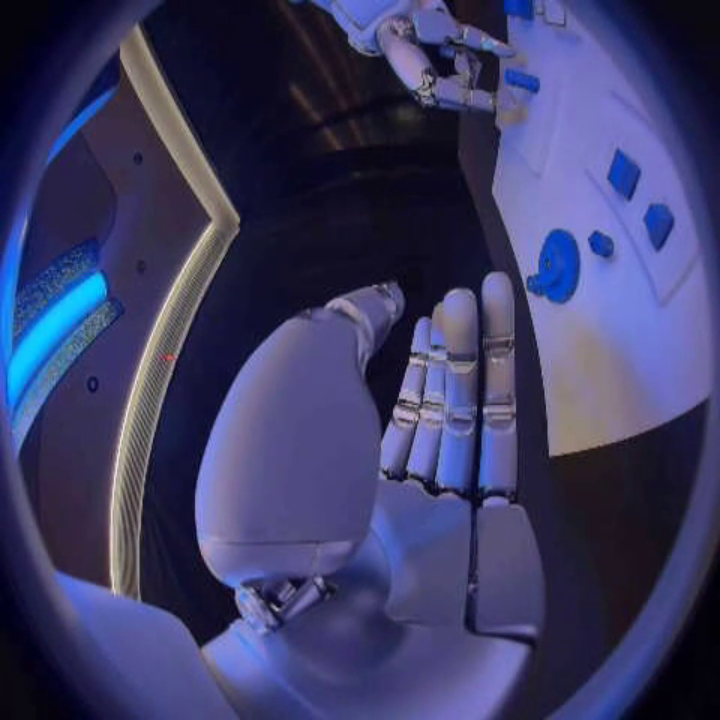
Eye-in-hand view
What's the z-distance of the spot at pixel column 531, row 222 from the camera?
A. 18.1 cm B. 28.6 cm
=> A
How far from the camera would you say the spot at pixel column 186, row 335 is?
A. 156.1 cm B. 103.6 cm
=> B
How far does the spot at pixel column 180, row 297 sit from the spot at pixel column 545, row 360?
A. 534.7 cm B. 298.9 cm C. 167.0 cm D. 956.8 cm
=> C
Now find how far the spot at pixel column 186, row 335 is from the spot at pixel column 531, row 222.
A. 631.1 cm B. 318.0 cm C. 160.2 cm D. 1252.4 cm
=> C
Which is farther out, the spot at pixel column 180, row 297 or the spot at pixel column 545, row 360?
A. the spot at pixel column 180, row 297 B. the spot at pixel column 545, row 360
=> A
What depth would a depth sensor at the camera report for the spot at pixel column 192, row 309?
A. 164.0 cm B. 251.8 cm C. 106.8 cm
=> C
